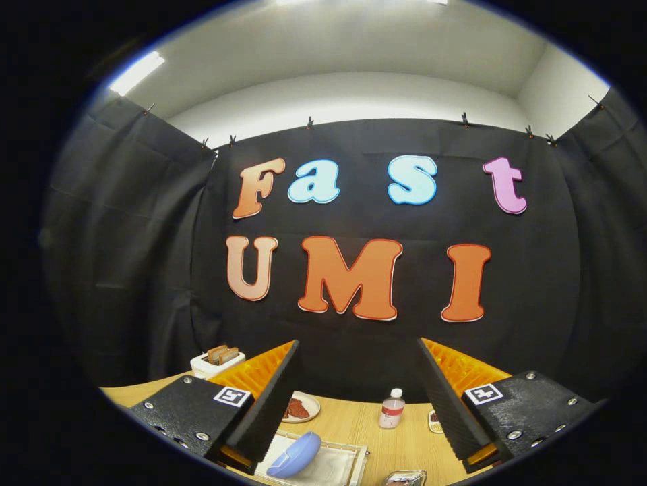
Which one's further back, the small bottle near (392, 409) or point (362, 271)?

point (362, 271)

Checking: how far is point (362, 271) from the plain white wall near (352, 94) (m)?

about 1.017 m

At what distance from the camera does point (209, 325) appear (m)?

about 0.869 m

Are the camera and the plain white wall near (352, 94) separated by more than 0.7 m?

yep

